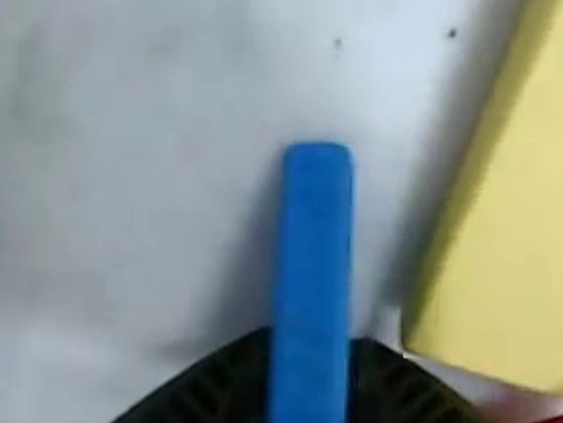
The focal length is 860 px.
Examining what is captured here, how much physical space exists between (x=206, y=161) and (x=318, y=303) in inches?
0.93

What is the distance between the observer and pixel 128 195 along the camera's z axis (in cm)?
11.5

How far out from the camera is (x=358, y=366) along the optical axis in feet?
0.39

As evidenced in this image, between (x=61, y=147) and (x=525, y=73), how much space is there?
5.9 centimetres

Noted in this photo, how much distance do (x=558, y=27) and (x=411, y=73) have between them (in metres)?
0.02

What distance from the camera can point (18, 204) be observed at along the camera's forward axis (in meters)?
0.12

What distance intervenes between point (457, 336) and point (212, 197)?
0.04m

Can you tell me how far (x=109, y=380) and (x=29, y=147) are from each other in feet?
0.12

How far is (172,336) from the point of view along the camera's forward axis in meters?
0.12

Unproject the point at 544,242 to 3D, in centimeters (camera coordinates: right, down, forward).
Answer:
(3.3, 0.4, 10.7)

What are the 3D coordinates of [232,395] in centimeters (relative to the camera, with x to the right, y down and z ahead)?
(-0.6, 2.4, 11.1)

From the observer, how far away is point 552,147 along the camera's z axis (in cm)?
10.2

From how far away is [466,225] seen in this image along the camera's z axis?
4.19 inches

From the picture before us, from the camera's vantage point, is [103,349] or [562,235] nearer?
[562,235]

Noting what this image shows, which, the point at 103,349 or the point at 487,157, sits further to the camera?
the point at 103,349

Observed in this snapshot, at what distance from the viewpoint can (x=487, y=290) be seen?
11.0 cm

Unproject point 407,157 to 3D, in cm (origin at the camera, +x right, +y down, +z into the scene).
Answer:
(1.6, -0.7, 11.0)

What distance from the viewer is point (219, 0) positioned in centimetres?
10.3

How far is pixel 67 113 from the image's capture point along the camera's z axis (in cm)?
11.0
